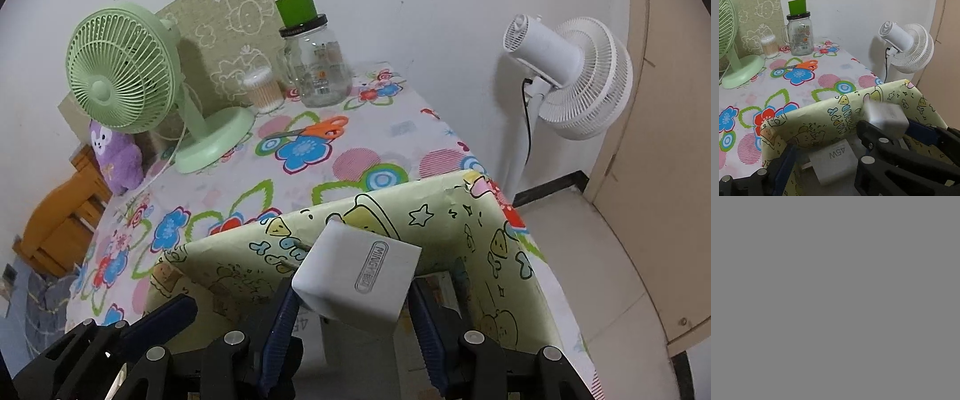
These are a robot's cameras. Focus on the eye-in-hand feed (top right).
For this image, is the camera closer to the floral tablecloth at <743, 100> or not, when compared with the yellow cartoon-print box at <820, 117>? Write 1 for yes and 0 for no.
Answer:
0
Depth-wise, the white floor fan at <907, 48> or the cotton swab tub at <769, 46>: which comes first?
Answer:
the cotton swab tub
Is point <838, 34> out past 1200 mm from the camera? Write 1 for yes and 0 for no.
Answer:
0
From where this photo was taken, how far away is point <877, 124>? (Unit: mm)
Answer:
117 mm
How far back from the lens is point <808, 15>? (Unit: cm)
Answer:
32.6 cm
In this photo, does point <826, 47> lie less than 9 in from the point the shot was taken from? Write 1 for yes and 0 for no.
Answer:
0
